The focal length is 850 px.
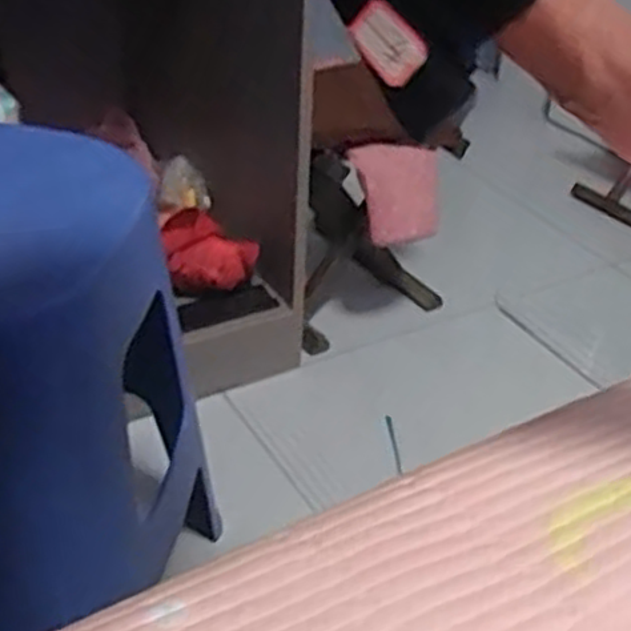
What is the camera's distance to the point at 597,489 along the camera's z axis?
0.373 metres

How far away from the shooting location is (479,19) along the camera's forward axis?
0.301m

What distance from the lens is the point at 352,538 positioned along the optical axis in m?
0.355

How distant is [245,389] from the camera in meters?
1.217

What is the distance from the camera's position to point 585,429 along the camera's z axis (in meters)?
0.415

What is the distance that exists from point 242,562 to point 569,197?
160.3 cm

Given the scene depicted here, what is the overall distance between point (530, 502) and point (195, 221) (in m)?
0.872

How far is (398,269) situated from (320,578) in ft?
3.772

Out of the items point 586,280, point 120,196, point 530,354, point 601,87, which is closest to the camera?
point 601,87

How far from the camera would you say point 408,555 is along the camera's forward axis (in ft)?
1.131

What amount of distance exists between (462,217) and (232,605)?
146.9 centimetres

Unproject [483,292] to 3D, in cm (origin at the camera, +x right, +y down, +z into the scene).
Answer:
(29.7, -4.0, 147.0)

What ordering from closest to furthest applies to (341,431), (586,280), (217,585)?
1. (217,585)
2. (341,431)
3. (586,280)

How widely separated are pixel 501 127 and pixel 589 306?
0.794m

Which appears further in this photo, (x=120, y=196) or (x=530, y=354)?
(x=530, y=354)

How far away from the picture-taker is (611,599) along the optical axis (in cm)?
32.4

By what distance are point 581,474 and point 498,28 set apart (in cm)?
20.3

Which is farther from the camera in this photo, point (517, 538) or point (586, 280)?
point (586, 280)

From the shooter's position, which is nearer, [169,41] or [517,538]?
[517,538]

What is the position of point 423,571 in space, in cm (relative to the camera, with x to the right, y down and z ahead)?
(4.4, 10.4, 33.6)

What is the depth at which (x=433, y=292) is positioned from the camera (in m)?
1.442

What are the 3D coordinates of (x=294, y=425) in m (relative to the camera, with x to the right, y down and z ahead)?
(-0.025, 0.152, 1.174)

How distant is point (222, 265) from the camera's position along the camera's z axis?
1169 mm
